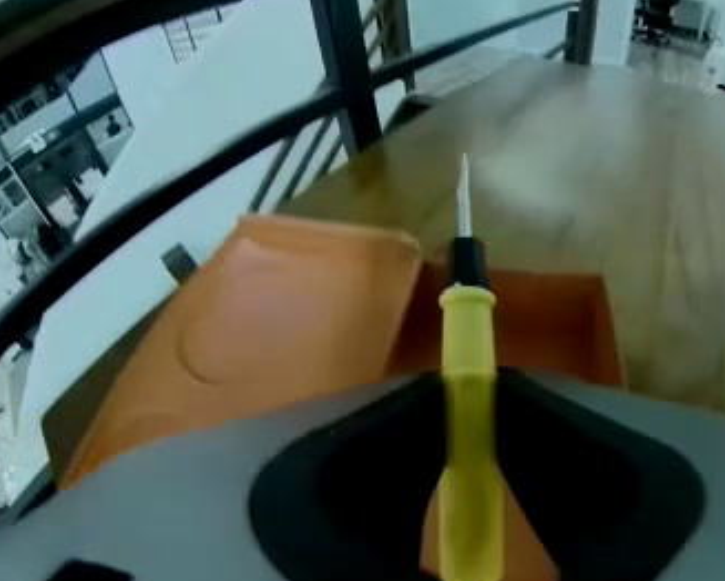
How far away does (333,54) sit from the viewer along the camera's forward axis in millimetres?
406

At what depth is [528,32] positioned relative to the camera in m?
2.363

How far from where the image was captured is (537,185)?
29.5 cm

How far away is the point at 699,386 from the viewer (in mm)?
142

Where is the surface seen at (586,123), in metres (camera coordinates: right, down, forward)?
(0.301, -0.227, 0.347)

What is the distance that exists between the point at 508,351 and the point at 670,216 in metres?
0.219

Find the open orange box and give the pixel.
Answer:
(273, 322)

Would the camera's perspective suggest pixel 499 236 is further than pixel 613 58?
No

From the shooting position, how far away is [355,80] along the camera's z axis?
0.445 metres

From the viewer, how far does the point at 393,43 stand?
194.1 centimetres

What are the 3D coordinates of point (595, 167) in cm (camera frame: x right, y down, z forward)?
(25.3, -13.1, 28.9)

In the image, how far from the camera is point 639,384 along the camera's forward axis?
0.161 metres

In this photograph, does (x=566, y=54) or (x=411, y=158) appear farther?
(x=566, y=54)

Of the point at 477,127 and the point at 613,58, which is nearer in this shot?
the point at 477,127

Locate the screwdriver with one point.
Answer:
(468, 422)

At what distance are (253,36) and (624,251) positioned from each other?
2031mm

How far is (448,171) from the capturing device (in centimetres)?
34.4

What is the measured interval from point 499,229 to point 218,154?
345 mm

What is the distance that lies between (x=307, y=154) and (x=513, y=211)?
2076mm
